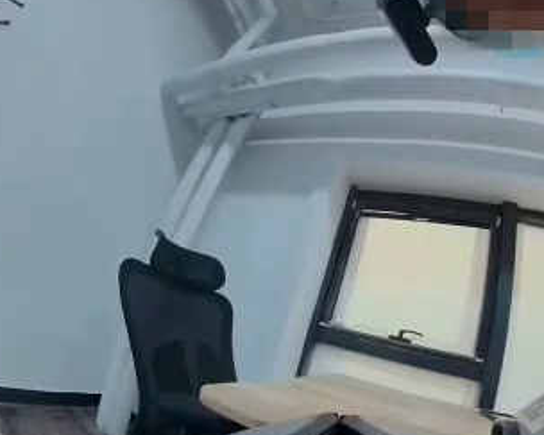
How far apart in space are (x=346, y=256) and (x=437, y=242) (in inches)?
20.67

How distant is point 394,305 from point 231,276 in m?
0.88

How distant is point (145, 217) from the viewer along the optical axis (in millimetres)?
1790

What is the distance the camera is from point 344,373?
118.7cm

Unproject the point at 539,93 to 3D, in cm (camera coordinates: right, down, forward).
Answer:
(104.3, -59.8, 77.7)

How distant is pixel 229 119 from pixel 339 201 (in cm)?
87.4

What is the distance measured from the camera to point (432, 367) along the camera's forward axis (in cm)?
96.8

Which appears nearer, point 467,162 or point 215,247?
point 467,162

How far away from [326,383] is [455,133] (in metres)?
1.36

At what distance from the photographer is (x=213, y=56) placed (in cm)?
209.0

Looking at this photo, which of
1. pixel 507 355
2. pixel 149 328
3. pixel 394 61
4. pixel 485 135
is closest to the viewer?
pixel 149 328

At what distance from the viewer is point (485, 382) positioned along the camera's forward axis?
0.78 m

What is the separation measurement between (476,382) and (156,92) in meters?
2.44

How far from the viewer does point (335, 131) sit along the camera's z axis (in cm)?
160.7

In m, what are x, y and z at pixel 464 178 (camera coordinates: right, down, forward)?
(0.943, -0.244, 1.163)

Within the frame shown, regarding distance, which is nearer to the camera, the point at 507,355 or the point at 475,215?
the point at 507,355

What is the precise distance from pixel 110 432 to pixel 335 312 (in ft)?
4.64

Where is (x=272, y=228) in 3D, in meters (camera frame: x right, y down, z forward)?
(0.003, 0.055, 1.450)

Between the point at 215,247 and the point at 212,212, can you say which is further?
the point at 212,212

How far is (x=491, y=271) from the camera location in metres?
1.02

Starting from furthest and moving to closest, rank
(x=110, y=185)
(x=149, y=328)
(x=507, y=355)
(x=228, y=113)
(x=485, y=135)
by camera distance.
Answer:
(x=228, y=113)
(x=110, y=185)
(x=485, y=135)
(x=507, y=355)
(x=149, y=328)

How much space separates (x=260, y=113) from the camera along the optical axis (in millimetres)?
1824

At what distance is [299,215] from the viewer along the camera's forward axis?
1.41 metres
